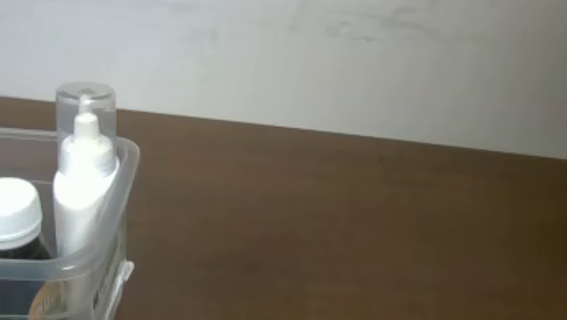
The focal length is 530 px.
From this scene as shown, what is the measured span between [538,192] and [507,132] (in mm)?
97

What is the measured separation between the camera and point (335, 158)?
0.57 meters

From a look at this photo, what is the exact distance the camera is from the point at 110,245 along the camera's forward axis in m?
0.26

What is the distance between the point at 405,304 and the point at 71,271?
236mm

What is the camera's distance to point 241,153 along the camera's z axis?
22.00 inches

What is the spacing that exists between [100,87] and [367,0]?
0.37 meters

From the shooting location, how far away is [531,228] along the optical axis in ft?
1.60

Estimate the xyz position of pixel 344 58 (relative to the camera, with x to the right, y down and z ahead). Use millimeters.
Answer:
(69, -114, 608)

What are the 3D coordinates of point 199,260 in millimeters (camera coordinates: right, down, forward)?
(-63, 75, 392)

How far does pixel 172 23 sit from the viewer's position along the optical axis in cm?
60.2

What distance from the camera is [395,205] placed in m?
0.50

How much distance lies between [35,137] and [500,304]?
1.118 ft

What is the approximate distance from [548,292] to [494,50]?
287 millimetres

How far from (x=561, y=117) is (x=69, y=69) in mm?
573

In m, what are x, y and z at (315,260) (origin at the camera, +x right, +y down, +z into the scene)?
(0.024, 0.077, 0.408)

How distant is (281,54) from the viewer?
61.1 cm

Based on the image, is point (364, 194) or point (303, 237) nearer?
point (303, 237)

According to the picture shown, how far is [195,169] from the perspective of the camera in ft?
1.70

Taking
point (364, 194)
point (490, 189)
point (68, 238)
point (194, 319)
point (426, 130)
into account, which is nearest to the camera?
point (68, 238)

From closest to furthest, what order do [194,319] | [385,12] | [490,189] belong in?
1. [194,319]
2. [490,189]
3. [385,12]

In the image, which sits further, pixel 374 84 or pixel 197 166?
pixel 374 84

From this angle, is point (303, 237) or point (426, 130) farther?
point (426, 130)

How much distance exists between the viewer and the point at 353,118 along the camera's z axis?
636 millimetres
